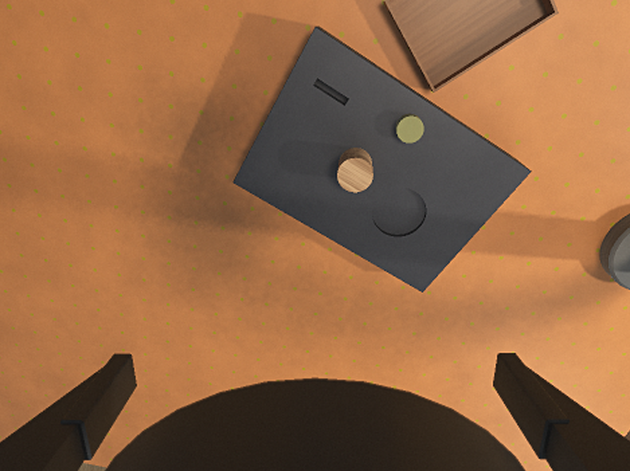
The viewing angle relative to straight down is 27°.
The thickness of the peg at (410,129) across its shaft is 22 millimeters.
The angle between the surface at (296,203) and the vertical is 90°.
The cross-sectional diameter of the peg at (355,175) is 29 millimeters.
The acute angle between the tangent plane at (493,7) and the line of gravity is 90°.
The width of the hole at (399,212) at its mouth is 50 millimeters.
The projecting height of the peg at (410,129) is 12 millimeters.
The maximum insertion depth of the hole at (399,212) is 5 millimeters.
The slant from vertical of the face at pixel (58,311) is 90°.
